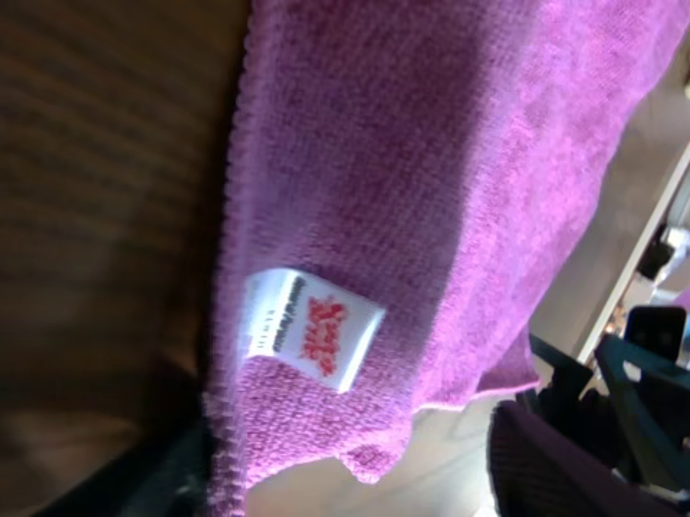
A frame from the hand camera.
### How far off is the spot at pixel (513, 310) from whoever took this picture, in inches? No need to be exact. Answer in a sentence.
The spot at pixel (513, 310) is at a depth of 10 in.

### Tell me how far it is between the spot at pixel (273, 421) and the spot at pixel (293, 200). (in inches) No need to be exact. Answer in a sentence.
The estimated distance from the spot at pixel (293, 200) to the spot at pixel (273, 421) is 2 in.

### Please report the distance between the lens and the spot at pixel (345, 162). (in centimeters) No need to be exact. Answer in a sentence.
The depth of the spot at pixel (345, 162) is 9 cm.

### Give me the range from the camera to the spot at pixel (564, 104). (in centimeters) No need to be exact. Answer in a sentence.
The depth of the spot at pixel (564, 104) is 18 cm.

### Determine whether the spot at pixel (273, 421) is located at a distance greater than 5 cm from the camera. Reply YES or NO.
YES

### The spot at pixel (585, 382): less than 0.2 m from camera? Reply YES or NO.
NO

